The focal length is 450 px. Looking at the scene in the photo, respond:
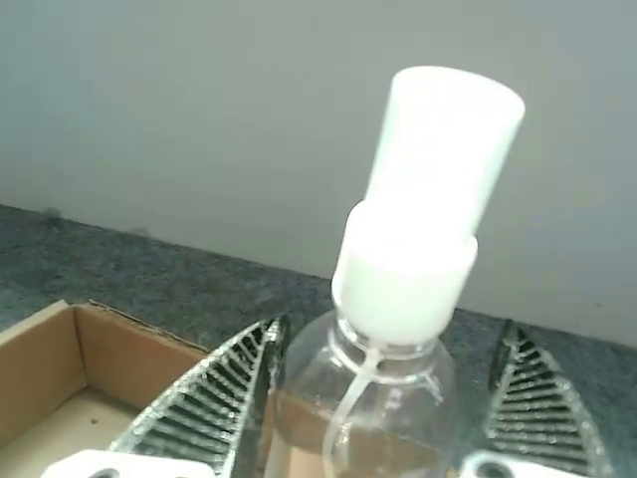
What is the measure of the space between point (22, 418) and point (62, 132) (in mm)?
184

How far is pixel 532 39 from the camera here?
21.0 cm

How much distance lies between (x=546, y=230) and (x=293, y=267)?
0.153 m

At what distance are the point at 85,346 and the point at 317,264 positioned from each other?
144 mm

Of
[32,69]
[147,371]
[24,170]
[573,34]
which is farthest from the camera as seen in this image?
[24,170]

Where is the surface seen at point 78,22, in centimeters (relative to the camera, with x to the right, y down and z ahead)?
(-13.7, -11.8, 24.5)

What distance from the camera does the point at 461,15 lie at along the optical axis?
0.692 ft

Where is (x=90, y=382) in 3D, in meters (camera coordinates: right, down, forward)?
(-0.098, 0.059, 0.185)

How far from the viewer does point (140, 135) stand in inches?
10.62

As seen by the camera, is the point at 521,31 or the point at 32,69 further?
the point at 32,69

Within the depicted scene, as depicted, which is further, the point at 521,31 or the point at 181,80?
the point at 181,80

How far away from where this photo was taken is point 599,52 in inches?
8.18

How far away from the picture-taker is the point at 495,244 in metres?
0.261

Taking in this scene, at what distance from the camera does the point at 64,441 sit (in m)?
0.165

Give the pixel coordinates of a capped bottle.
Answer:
(408, 279)

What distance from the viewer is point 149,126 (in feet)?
0.872

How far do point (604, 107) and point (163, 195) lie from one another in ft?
0.823

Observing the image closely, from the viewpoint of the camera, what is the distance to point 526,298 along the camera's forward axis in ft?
0.896
